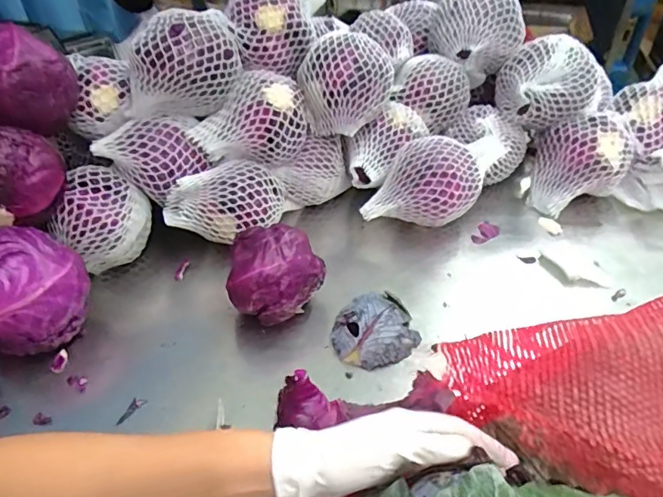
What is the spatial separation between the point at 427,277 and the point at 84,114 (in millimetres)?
496

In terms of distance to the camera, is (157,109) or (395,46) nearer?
(157,109)

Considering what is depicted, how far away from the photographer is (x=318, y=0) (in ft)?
2.339

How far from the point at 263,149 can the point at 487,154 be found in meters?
0.310

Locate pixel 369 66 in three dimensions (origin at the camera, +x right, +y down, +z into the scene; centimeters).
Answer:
(4.9, -24.1, 63.7)

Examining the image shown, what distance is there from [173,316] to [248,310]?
0.533 ft

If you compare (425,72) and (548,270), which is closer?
(548,270)

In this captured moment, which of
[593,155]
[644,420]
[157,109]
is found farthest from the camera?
[593,155]

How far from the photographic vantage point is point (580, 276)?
24.19 inches

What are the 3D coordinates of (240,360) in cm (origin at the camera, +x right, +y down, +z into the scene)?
(-10.0, 12.3, 52.1)

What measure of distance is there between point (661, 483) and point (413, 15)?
761 mm

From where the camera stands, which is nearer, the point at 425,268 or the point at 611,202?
the point at 425,268

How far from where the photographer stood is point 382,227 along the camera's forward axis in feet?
2.290

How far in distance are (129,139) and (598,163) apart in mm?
631

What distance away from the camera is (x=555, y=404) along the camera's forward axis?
323 millimetres

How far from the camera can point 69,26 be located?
4.795ft

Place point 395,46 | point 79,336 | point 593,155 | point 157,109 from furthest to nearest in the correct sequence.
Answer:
point 395,46 > point 593,155 > point 157,109 > point 79,336

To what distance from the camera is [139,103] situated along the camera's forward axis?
24.17 inches

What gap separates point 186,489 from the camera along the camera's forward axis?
0.307 m

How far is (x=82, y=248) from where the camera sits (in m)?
0.582

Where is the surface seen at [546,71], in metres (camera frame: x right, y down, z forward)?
(0.293, -0.243, 0.674)

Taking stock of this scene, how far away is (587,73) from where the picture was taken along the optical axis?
69.2 cm

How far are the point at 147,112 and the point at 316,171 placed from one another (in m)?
0.239
